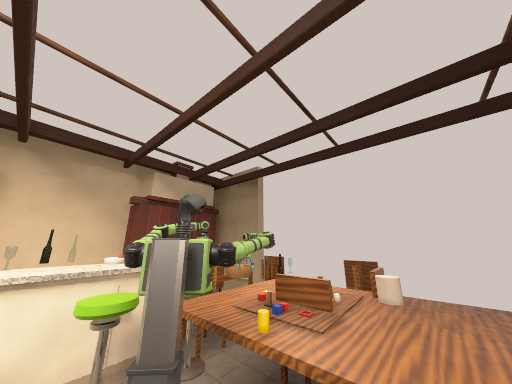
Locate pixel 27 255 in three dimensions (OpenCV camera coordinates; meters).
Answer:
(-3.674, 1.021, 3.086)

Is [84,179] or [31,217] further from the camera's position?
[84,179]

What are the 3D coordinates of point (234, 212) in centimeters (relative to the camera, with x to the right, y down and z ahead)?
(-60.0, 57.2, 535.3)

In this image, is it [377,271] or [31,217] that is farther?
[31,217]

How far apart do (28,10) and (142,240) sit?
1928 mm

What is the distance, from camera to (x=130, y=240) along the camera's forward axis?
383.3 centimetres

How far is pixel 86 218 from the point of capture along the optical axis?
370.7cm

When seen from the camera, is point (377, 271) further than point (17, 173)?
No

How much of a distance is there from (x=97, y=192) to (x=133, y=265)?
4.053 metres

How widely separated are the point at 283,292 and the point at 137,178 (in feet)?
14.318

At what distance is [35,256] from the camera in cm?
314.7

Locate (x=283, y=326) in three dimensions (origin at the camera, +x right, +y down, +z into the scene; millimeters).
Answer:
(163, 799, 1140)

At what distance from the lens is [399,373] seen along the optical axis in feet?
2.396

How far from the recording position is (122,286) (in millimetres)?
2085

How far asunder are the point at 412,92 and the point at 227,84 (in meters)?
2.078

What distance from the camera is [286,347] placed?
2.988ft

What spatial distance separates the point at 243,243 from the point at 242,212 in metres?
4.187

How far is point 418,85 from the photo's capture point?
2.139m

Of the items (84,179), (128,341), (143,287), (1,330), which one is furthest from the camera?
(84,179)

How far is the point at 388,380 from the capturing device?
27.28 inches

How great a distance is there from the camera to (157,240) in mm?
728

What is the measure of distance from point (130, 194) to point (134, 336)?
10.223 ft

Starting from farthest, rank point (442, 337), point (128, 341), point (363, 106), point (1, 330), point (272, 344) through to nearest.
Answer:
point (363, 106) > point (128, 341) > point (1, 330) > point (442, 337) > point (272, 344)
